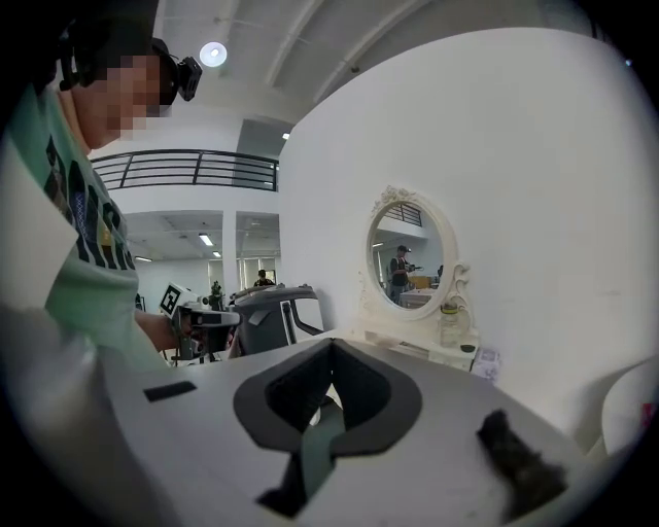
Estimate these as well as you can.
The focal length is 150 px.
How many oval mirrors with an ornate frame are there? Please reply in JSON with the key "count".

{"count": 1}

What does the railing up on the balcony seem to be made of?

Black-painted metal

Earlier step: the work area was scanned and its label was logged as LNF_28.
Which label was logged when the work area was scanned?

The label logged for the work area was LNF_28.

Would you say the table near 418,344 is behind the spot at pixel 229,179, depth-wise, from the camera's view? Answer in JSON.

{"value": false}

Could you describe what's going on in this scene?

A person in a light green shirt and a dark cap, with a device strapped to their head, stands at the left in a bright, white-walled room. A dark gripper reaches over a pale surface in the foreground, and an ornate white vanity mirror stands against the curved-looking wall. A balcony with a black railing is visible in the background.

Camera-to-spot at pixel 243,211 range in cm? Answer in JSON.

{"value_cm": 246}

